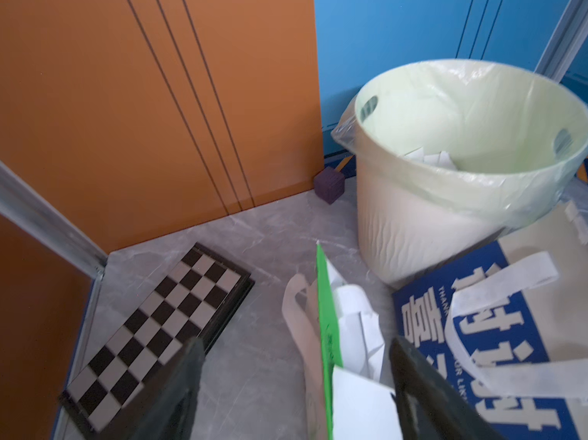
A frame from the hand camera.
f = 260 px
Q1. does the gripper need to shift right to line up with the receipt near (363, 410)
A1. Yes

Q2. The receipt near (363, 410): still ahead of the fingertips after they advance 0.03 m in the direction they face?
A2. Yes

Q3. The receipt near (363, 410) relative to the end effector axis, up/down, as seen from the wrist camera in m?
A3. 0.136 m down

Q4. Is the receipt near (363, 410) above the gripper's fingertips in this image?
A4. No

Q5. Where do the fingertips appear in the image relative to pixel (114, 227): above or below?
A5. Below

